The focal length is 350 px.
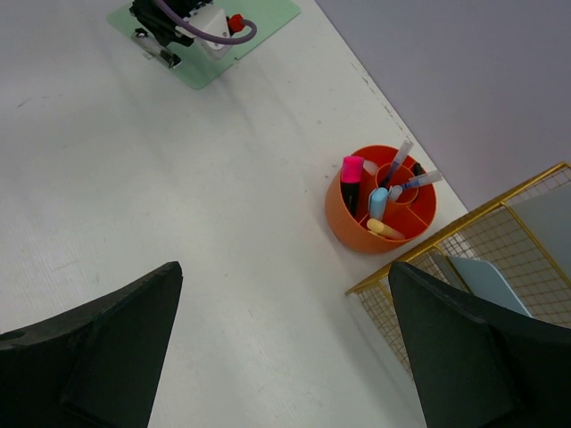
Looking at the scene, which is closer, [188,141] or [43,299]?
[43,299]

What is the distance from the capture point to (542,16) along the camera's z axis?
16.37 inches

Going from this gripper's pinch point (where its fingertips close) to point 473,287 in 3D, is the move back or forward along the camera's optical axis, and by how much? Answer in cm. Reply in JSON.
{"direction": "forward", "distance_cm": 20.4}

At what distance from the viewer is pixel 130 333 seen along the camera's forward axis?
101mm

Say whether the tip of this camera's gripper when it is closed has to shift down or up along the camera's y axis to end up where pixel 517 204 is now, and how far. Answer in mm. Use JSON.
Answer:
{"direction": "up", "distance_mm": 36}

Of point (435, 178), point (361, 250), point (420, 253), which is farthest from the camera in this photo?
point (361, 250)

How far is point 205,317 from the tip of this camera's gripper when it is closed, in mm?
357

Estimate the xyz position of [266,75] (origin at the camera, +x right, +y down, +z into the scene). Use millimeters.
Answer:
(-43, -258, 640)

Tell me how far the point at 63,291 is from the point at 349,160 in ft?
1.329

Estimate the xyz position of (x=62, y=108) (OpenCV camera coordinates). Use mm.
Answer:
(-350, -166, 533)

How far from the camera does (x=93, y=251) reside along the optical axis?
0.469 m

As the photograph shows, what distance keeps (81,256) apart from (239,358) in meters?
0.250

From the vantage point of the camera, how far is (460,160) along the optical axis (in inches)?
23.55

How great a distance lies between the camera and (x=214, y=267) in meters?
0.496

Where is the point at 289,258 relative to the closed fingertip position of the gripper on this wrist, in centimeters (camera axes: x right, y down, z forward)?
(0.2, 3.9, 37.6)

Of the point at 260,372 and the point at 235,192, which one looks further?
the point at 235,192

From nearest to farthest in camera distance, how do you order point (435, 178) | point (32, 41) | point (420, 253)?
point (420, 253), point (435, 178), point (32, 41)

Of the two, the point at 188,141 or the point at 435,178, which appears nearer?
the point at 435,178

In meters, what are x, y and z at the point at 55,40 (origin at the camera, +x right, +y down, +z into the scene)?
(-0.387, -0.291, 0.573)

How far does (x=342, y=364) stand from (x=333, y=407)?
0.056 metres

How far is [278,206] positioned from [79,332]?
0.476m

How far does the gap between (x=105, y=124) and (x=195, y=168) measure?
15.5 cm

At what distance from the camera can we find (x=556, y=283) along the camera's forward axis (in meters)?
0.394

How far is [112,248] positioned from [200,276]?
0.124m

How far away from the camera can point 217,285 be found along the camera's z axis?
48.8 cm

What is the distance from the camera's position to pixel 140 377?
10.7 cm

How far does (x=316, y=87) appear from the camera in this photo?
0.655 m
